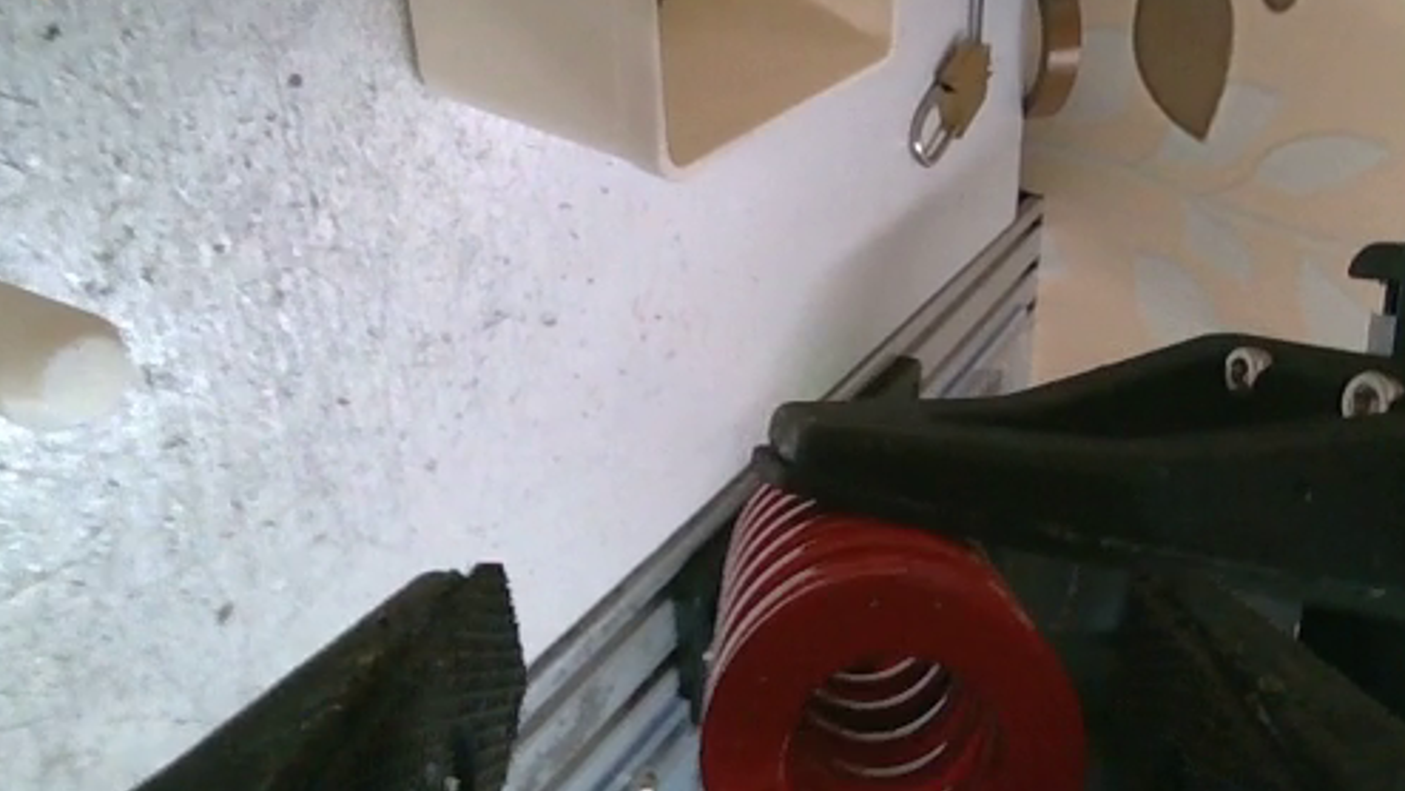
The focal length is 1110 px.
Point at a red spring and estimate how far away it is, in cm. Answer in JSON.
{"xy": [897, 752], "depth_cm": 9.3}
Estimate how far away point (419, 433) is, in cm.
27.0
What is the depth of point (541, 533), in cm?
32.2
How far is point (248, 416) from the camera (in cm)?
22.6
